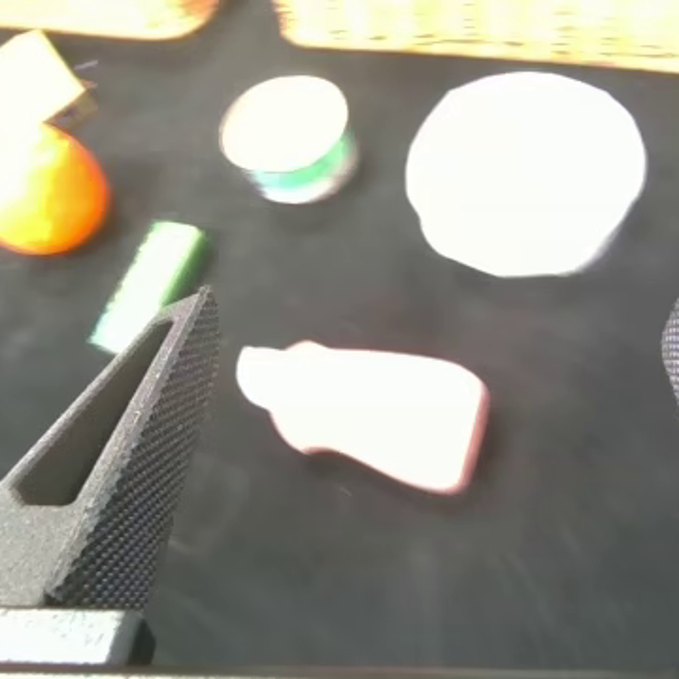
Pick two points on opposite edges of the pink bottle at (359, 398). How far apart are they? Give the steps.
Actual size ≈ 4.9 cm
Edges: (345, 453), (372, 351)
Size in the image = √((372 - 345)² + (453 - 351)²) = 106 px
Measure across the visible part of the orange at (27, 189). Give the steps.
Actual size ≈ 7.2 cm
Edges: (27, 127), (27, 253)
Size in the image = 253 - 127 = 126 px
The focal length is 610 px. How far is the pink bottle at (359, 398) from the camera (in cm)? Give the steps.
Depth = focal length × actual size / size in the image = 610 × 4.9 / 106 = 28.2 cm
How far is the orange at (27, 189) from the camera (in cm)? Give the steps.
Depth = focal length × actual size / size in the image = 610 × 7.2 / 126 = 34.9 cm
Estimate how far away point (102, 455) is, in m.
0.091
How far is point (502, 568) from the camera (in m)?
0.259
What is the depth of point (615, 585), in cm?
24.6
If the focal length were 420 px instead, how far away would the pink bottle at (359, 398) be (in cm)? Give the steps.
Depth = focal length × actual size / size in the image = 420 × 4.9 / 106 = 19.4 cm
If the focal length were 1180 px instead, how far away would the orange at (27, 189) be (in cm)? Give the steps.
Depth = focal length × actual size / size in the image = 1180 × 7.2 / 126 = 67.4 cm
